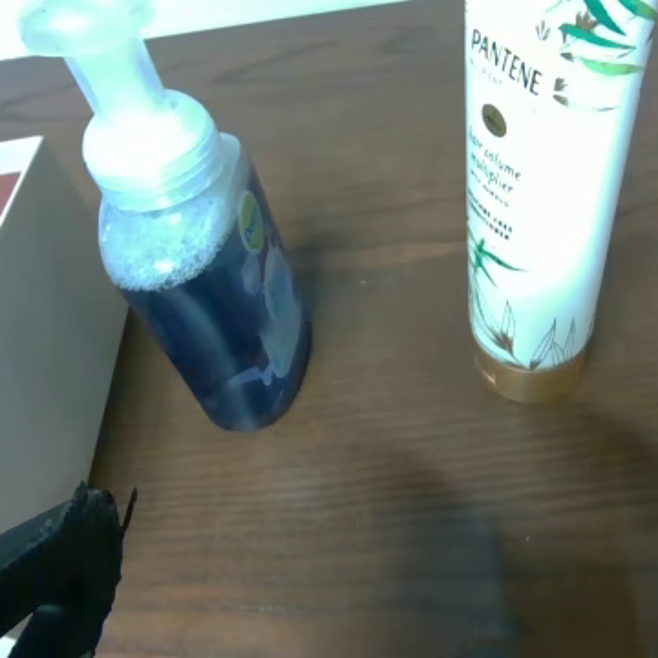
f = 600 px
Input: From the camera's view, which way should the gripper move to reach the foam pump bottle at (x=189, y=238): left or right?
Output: left
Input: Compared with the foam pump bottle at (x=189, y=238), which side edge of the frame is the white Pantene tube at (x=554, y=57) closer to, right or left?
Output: right
